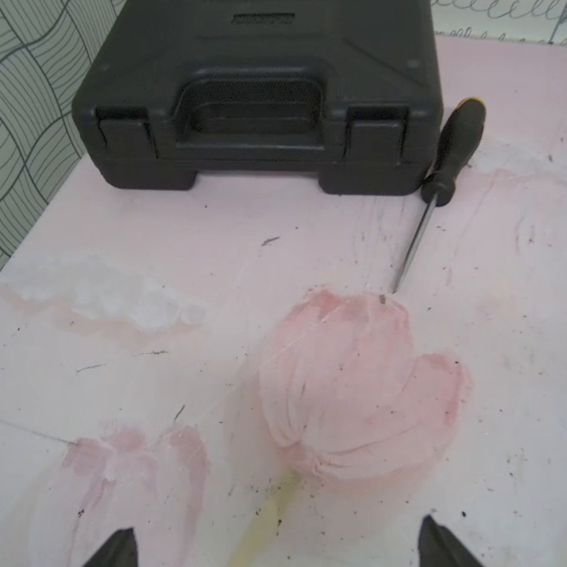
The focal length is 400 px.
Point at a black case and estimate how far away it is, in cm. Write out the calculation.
Location: (289, 77)
Edges: (79, 88), (439, 88)
Apparent span = 439 - 79 = 360 px
Physical span ≈ 22.3 cm
Depth = focal length * physical span / apparent span = 400 * 22.3 / 360 = 24.8 cm
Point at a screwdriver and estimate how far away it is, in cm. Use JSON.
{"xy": [462, 131], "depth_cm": 27.0}
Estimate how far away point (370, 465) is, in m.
0.20
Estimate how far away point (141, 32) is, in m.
0.28
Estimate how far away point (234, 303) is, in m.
0.25
